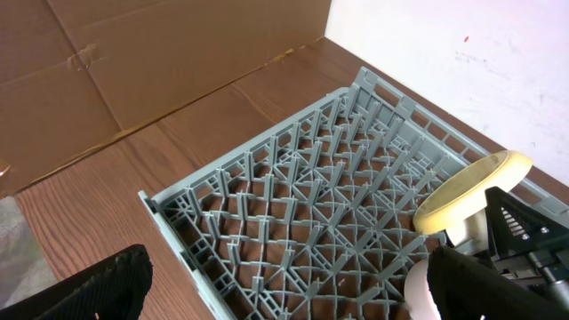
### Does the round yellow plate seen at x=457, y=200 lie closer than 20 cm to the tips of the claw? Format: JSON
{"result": false}

